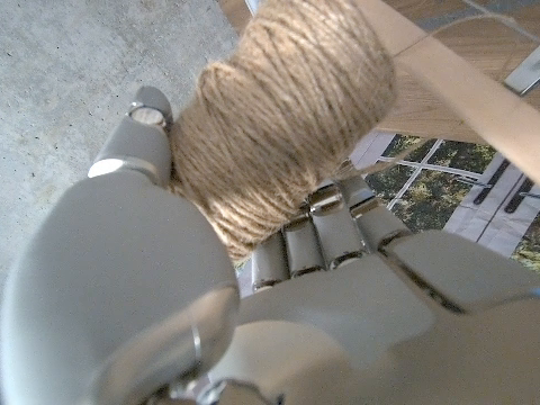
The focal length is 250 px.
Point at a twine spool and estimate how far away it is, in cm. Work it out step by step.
Pixel: (286, 106)
Edge pixels: (218, 63), (335, 168)
Span in pixels = √((335 − 218)² + (168 − 63)²) = 157 px
Real span ≈ 5.6 cm
Depth = focal length × real span / span in pixels = 250 × 5.6 / 157 = 8.9 cm
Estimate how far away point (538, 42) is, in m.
0.362
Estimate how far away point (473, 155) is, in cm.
53.9
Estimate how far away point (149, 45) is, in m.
0.748
